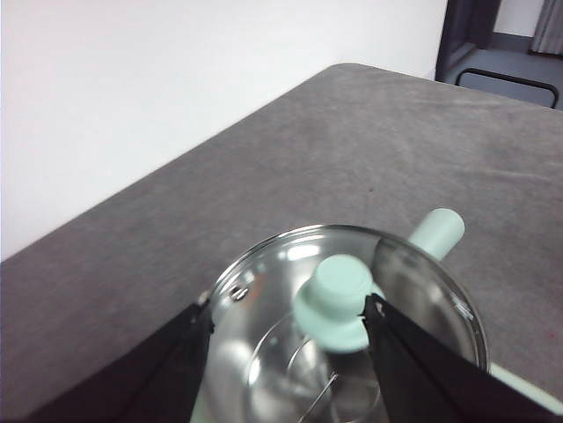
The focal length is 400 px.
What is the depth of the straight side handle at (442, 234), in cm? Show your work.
True span ≈ 3.2 cm
Endpoints: (423, 218), (454, 245)
Apparent span = sqrt((454 - 423)^2 + (245 - 218)^2) = 41 px
Depth = focal length * true span / apparent span = 400 * 3.2 / 41 = 31.2 cm
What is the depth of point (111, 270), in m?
0.453
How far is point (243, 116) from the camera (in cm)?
70.6
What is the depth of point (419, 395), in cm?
8.2
